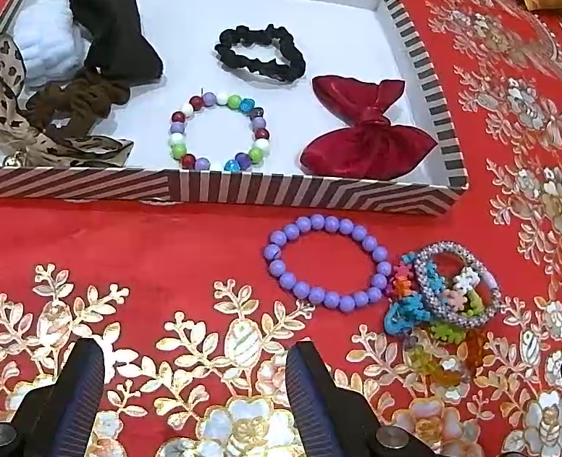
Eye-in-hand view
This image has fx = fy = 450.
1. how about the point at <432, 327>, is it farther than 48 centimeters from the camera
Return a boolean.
false
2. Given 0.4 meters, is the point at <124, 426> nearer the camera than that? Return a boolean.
true
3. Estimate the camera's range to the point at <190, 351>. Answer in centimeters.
around 22.6 centimeters
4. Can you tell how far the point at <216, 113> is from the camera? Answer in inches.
around 11.7 inches
